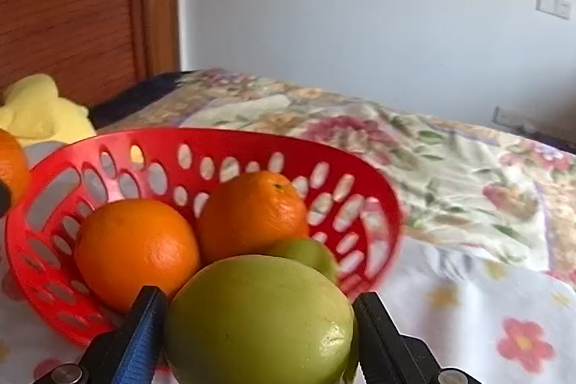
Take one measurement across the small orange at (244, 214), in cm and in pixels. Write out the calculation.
True size ≈ 7.3 cm
Endpoints: (196, 223), (303, 204)
Size in pixels = √((303 - 196)² + (223 - 204)²) = 109 px
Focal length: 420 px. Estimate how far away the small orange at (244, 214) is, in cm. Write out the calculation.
Depth = focal length · true size / size in pixels = 420 · 7.3 / 109 = 28.1 cm
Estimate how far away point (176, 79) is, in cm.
136.7
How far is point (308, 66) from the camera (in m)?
2.109
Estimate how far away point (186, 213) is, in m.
0.348
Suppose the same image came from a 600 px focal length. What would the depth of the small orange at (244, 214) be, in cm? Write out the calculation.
Depth = focal length · true size / size in pixels = 600 · 7.3 / 109 = 40.2 cm
